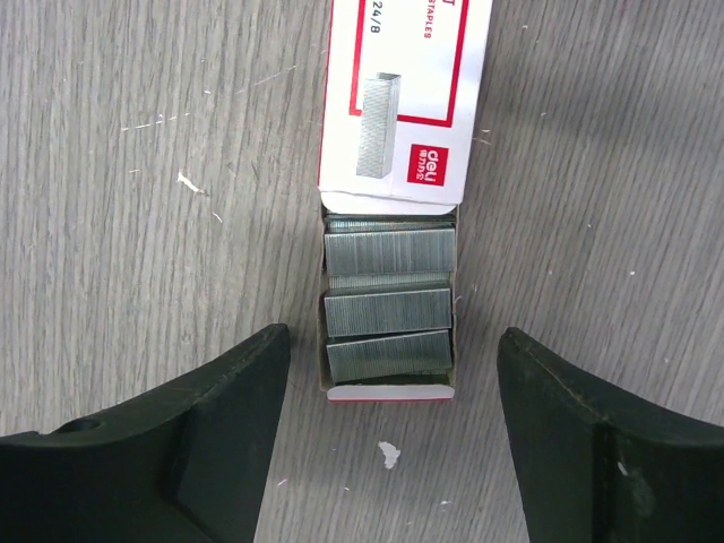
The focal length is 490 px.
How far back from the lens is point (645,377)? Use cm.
15.2 cm

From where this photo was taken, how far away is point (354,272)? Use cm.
13.8 cm

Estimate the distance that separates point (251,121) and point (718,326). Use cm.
15.7 cm

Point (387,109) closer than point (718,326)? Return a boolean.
true

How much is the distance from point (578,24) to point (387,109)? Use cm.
5.9 cm

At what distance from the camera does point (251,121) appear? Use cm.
13.9 cm

